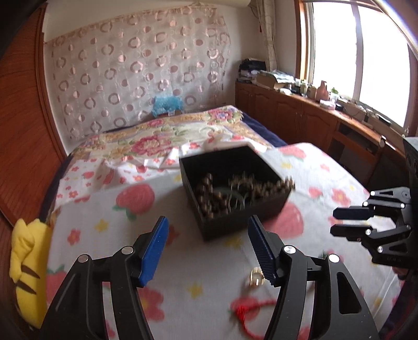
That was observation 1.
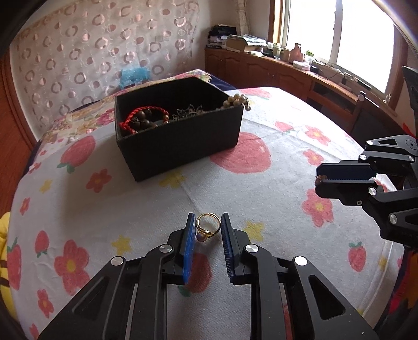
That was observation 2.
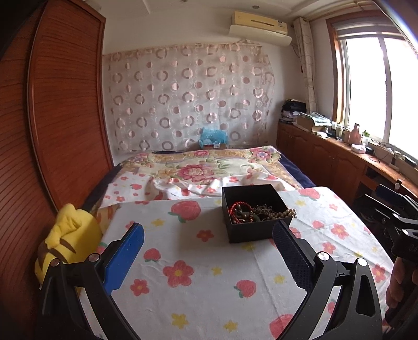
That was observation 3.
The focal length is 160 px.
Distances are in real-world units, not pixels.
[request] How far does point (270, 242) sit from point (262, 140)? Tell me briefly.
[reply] Estimated: 84.5 in.
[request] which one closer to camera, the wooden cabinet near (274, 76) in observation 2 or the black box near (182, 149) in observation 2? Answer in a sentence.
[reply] It looks like the black box is nearer.
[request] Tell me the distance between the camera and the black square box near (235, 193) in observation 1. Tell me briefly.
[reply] Roughly 9.3 in from the viewpoint.
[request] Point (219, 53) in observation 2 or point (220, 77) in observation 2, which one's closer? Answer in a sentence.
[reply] Point (219, 53) in observation 2 is closer.
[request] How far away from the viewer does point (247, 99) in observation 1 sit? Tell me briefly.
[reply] Roughly 75.0 in from the viewpoint.
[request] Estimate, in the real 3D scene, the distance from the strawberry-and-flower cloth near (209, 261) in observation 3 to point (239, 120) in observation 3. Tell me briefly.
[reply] ~82.1 in
